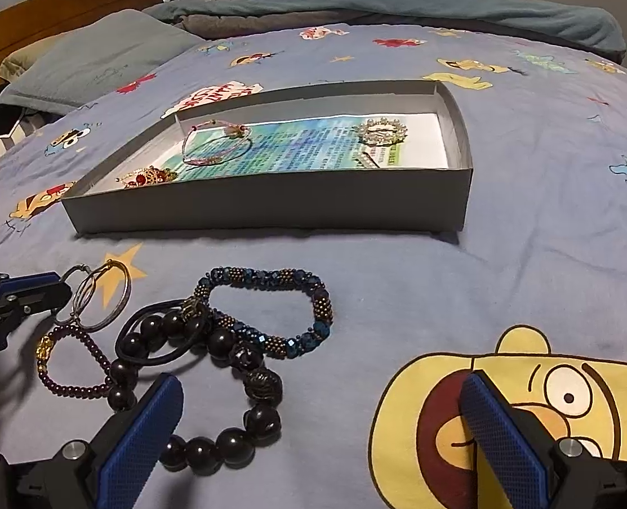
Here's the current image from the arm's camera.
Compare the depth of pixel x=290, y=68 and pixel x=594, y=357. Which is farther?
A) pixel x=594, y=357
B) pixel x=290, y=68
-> B
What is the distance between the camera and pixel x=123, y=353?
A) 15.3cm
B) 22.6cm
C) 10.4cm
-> A
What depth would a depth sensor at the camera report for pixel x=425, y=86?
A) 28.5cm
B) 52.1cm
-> A
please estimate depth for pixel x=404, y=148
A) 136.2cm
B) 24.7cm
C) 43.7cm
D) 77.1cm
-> B
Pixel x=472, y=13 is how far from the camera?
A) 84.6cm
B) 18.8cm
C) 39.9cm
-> A
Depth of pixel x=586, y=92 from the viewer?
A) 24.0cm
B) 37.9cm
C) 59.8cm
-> B
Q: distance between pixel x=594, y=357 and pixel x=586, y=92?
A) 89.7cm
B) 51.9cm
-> B
